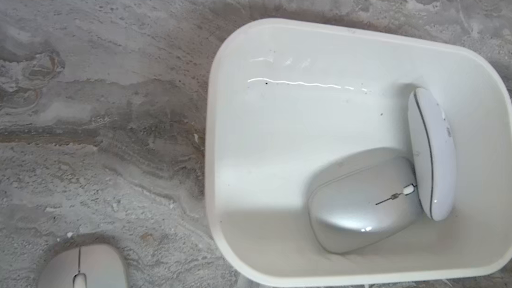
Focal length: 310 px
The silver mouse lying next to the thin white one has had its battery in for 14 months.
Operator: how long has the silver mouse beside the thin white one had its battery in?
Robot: 14 months
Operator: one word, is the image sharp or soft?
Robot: soft
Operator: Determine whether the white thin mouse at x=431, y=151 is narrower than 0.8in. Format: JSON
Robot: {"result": false}
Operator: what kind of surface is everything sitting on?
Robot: It's a grey-brown surface with a marble or stone-like pattern.
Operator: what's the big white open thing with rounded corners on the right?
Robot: a white plastic bin
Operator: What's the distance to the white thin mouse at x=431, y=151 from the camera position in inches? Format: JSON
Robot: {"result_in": 10.6}
